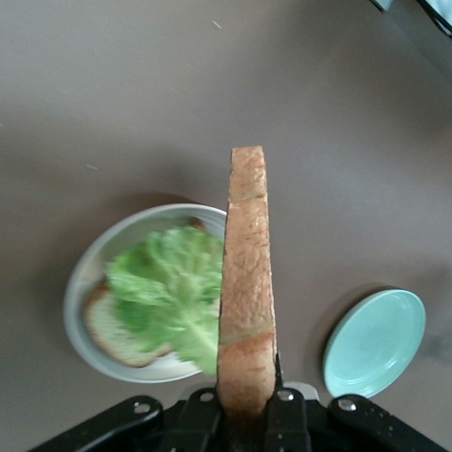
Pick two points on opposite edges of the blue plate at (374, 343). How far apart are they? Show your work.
Physical size ≈ 20.0 cm
Edge pixels: (334, 396), (412, 292)
Apparent size = sqrt((412 - 334)^2 + (396 - 292)^2) = 130 px
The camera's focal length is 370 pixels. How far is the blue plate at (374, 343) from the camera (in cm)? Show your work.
Distance = focal length * physical size / apparent size = 370 * 20.0 / 130 = 56.9 cm
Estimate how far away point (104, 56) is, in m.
0.288
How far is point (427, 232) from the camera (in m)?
0.567
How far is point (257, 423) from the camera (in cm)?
10.7
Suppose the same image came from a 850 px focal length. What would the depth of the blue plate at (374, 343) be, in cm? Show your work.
Distance = focal length * physical size / apparent size = 850 * 20.0 / 130 = 130.8 cm
